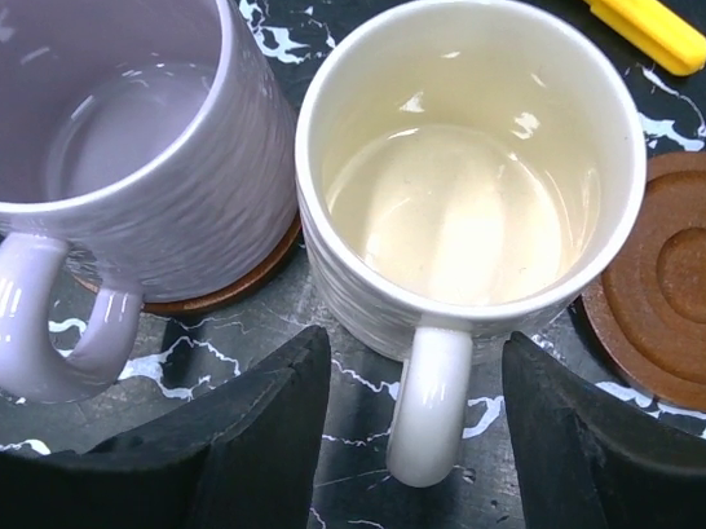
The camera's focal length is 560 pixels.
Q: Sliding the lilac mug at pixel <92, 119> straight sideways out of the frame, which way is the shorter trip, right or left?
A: left
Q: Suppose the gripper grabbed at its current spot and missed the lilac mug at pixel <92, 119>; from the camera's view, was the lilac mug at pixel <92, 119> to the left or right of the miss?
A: left
